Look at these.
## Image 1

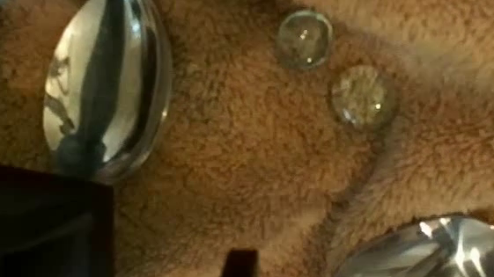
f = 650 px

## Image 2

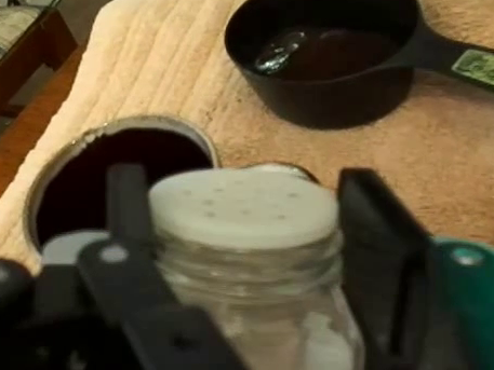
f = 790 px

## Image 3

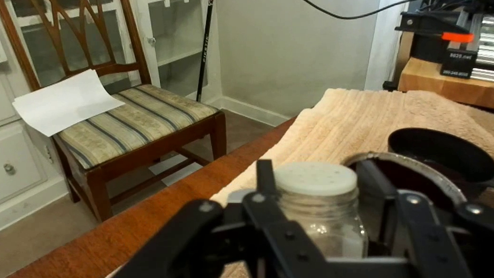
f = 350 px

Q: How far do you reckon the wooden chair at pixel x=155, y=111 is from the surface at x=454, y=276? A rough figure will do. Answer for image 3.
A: About 1170 mm.
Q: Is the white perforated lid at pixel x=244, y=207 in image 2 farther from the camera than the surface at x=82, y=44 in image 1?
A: No.
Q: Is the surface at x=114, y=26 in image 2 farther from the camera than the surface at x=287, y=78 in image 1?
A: Yes.
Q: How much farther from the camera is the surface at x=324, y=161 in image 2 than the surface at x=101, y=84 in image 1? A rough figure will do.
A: 177 mm.
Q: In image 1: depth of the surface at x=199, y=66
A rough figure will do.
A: About 209 mm.
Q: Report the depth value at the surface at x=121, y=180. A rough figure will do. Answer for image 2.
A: About 155 mm.
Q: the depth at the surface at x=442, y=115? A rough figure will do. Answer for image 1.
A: About 191 mm.
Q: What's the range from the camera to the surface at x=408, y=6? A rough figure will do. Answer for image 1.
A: About 177 mm.
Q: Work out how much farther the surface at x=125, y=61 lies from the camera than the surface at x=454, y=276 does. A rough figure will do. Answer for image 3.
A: About 1349 mm.
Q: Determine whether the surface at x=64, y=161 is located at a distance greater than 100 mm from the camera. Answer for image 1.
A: Yes.
